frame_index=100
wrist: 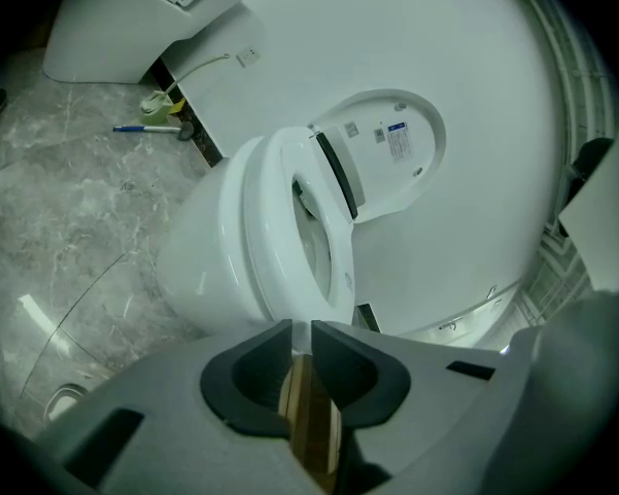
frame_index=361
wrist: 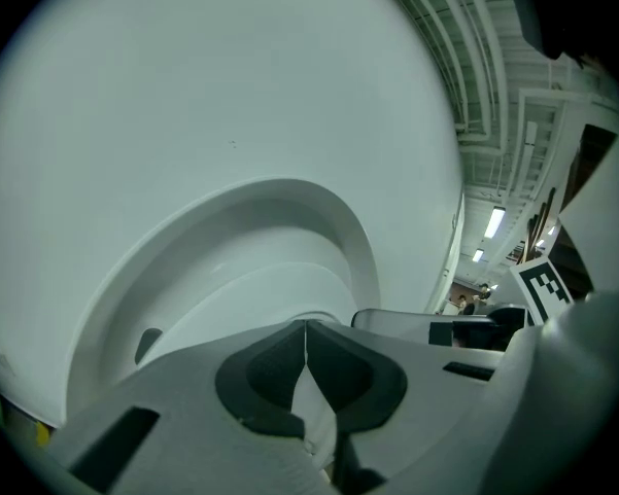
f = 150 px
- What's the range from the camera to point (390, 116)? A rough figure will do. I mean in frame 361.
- 255 millimeters
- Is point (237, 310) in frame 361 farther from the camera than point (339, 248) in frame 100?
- no
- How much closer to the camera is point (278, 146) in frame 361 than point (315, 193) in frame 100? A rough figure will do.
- 246 millimeters
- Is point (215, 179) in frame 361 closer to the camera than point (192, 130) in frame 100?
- yes
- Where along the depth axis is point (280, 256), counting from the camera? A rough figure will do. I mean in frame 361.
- 162 millimeters
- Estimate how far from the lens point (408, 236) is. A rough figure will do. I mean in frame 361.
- 426 millimeters
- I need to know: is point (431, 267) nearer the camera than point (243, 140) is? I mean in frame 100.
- no
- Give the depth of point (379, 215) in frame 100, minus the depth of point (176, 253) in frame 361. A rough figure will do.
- 457 millimeters
